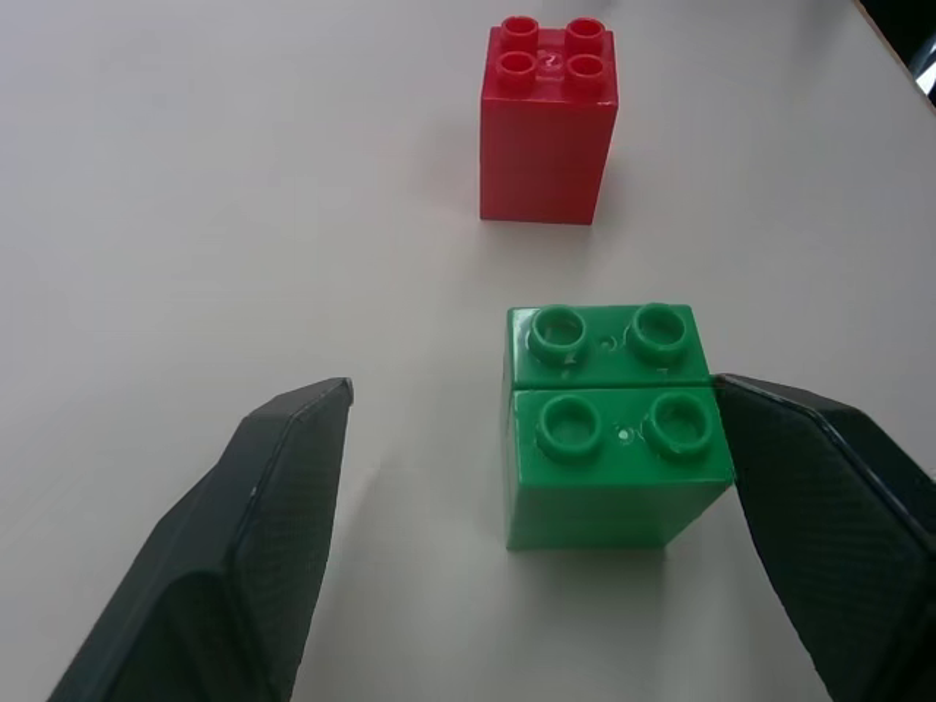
What's the straight distance from the red cube at [550, 79] over to the green cube at [619, 457]?
a. 2.3 centimetres
b. 4.7 centimetres
c. 9.7 centimetres
d. 1.1 centimetres
Answer: c
What's the overall length of the red cube at [550, 79]?
a. 1.9 centimetres
b. 3.1 centimetres
c. 4.9 centimetres
Answer: c
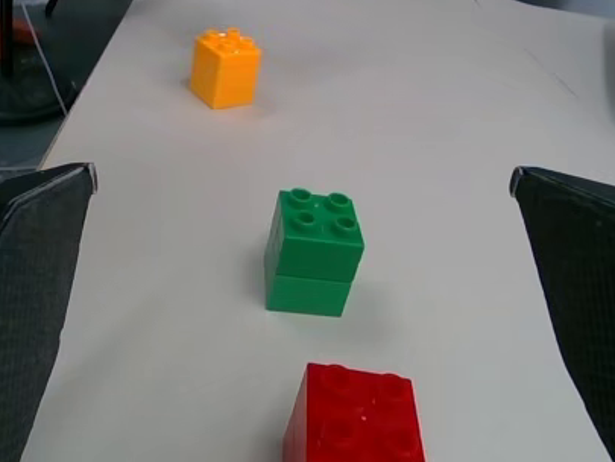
What's the straight distance from the red cube at [353, 441] over to the orange-yellow cube at [227, 58]?
a. 24.7 centimetres
b. 256.8 centimetres
c. 53.9 centimetres
d. 117.6 centimetres
Answer: a
